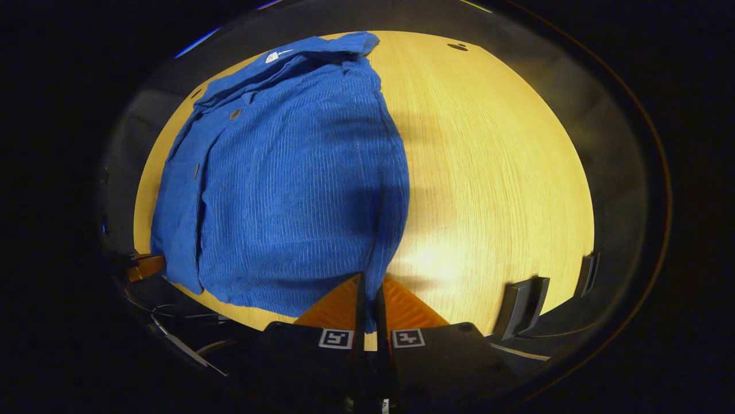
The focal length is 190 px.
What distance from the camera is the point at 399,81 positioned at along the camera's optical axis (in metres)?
0.183

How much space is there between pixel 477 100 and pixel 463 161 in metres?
0.129

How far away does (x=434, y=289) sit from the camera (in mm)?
133

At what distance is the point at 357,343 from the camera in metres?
0.060

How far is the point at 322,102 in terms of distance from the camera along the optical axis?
16.2cm

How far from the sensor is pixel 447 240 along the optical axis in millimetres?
140

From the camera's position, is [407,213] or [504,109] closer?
[407,213]

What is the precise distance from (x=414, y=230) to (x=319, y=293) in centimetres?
9.6

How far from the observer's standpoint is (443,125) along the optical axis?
163mm

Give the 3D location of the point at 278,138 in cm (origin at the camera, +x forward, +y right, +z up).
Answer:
(15.2, -8.9, 8.1)

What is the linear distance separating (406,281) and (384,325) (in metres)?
0.062

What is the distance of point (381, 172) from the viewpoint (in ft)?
0.476

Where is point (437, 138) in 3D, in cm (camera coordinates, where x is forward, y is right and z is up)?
(16.0, 6.8, 8.2)

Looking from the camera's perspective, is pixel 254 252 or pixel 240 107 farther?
pixel 240 107

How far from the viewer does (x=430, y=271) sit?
0.448 ft

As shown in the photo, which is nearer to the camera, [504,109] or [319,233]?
[319,233]

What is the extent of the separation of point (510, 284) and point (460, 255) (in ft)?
0.243

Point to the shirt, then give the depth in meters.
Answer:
(298, 173), 0.146 meters
